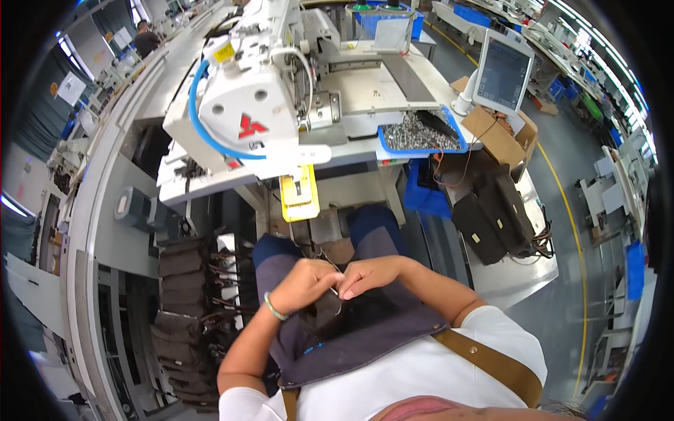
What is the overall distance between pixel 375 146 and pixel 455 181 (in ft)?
1.085

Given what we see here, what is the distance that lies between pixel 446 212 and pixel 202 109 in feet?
3.160

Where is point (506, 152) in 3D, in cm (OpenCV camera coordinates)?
(61.4, -23.7, 55.9)

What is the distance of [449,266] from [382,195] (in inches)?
24.61

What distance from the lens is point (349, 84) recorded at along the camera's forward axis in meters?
0.524

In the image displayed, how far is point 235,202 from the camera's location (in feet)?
4.249

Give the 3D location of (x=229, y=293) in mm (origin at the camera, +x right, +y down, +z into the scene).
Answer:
(-389, 276, 702)

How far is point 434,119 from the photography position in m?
0.604

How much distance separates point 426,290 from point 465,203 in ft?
1.296

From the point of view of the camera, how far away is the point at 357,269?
35.4 cm

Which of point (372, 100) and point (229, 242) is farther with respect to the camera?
point (229, 242)

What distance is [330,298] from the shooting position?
0.346 m

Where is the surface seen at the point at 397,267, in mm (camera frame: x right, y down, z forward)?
(112, 85, 363)

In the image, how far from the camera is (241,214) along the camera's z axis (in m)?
1.294

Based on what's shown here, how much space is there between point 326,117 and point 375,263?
29.4cm

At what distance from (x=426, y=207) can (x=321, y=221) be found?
0.566m

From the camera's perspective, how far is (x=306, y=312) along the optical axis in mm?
371

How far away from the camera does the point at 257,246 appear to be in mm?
642

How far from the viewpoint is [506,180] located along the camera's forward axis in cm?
54.3
